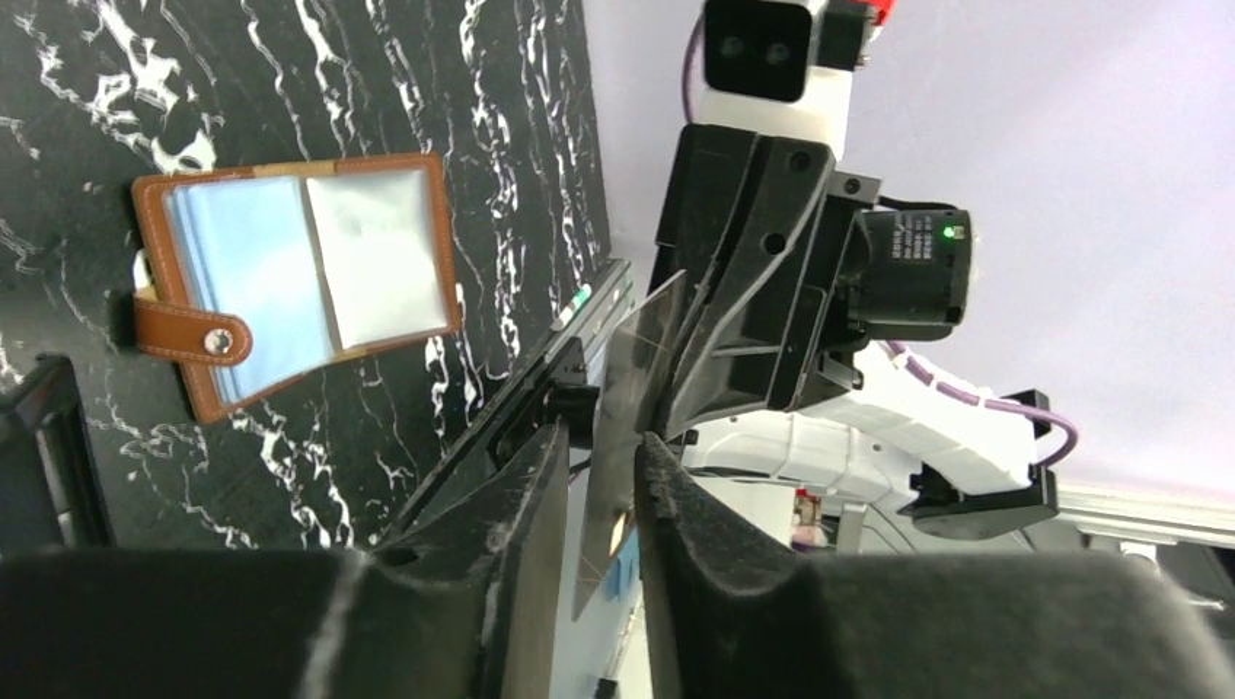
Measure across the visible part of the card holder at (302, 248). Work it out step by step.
True span ≈ 10.3 cm
Edge pixels: (282, 164), (303, 375)
Span in pixels = √((303 − 282)² + (375 − 164)²) = 212 px
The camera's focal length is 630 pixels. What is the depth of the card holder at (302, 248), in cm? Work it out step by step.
Depth = focal length × true span / span in pixels = 630 × 10.3 / 212 = 30.6 cm
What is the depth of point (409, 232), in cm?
37.8
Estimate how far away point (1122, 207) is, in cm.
61.3
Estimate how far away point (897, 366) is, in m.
0.40
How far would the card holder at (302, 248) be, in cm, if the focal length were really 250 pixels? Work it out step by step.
Depth = focal length × true span / span in pixels = 250 × 10.3 / 212 = 12.1 cm
